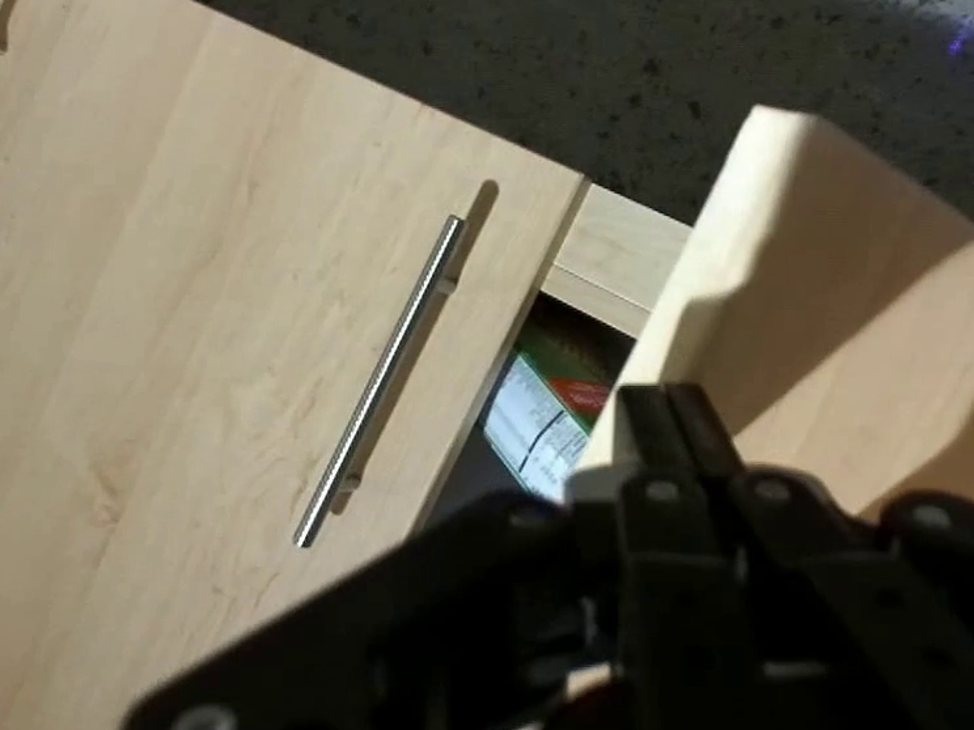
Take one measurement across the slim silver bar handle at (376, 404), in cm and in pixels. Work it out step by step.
Real size ≈ 20.6 cm
Opposite edges: (307, 547), (464, 224)
Size in pixels = sqrt((464 - 307)^2 + (547 - 224)^2) = 359 px
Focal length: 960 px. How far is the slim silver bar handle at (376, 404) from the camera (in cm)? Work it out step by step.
Depth = focal length * real size / size in pixels = 960 * 20.6 / 359 = 55.1 cm
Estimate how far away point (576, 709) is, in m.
0.09
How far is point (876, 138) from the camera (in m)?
0.75
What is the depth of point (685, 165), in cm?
81.5
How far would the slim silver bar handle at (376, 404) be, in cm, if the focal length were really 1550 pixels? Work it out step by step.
Depth = focal length * real size / size in pixels = 1550 * 20.6 / 359 = 88.9 cm
